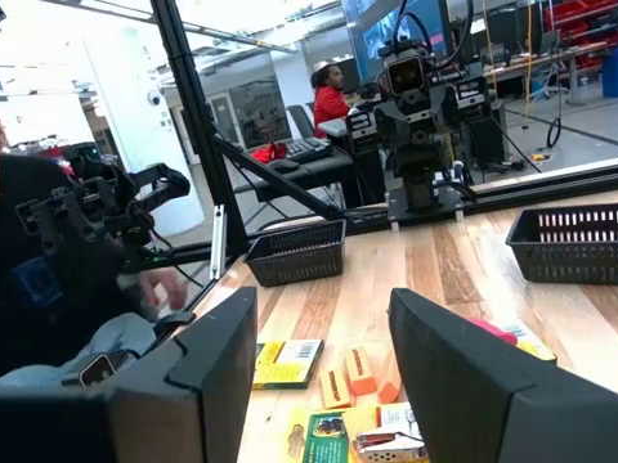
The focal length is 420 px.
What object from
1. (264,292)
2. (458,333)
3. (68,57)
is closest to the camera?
(458,333)

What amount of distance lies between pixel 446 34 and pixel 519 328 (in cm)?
80.4

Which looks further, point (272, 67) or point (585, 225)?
point (272, 67)

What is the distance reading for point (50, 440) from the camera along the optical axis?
0.114 feet

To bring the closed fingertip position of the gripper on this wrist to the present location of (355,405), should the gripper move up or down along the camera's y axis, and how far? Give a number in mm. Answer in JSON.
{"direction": "down", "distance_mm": 129}

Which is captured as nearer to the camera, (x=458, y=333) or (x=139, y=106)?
(x=458, y=333)

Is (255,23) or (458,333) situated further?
(255,23)

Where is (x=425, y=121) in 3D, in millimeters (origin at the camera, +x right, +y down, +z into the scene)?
(154, -146, 568)

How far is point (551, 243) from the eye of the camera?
1.445ft

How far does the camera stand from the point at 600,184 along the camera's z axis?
675 mm

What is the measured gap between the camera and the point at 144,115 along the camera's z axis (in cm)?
412.3

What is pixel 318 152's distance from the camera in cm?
130.4

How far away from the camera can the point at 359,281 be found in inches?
23.06

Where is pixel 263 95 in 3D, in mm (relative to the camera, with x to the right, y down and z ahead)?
(-546, -1602, 4941)

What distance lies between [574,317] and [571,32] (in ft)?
18.513

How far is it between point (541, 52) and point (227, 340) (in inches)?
229.17

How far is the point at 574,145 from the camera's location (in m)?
4.091

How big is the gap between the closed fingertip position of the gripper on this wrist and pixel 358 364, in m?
0.323

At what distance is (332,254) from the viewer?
61.1 cm

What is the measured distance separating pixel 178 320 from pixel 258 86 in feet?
15.452

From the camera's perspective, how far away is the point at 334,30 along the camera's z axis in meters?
4.890

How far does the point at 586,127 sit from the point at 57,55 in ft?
17.634

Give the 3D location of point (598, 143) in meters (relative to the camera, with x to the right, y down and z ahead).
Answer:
(2.654, -0.812, 3.999)

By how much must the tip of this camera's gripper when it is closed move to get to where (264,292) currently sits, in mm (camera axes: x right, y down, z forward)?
(-72, 73, 521)

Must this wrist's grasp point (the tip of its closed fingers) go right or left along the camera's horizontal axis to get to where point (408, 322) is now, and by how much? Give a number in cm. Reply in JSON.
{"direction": "right", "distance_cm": 1.7}

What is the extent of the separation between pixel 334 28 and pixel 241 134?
1.621 metres

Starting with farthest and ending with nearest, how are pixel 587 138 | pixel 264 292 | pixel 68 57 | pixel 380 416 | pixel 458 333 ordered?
1. pixel 587 138
2. pixel 68 57
3. pixel 264 292
4. pixel 380 416
5. pixel 458 333
